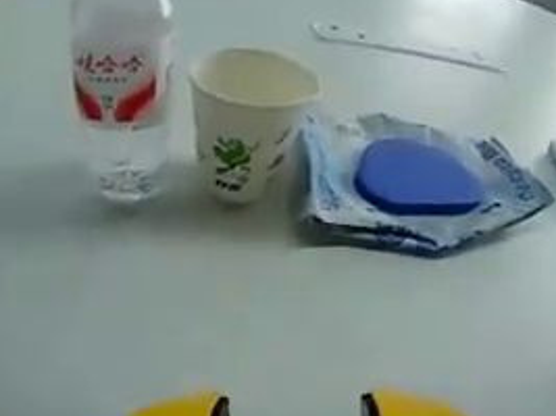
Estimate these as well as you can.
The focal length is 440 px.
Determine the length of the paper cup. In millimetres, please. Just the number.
92
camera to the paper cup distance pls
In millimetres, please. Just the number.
273
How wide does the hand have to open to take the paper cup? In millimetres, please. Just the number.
62
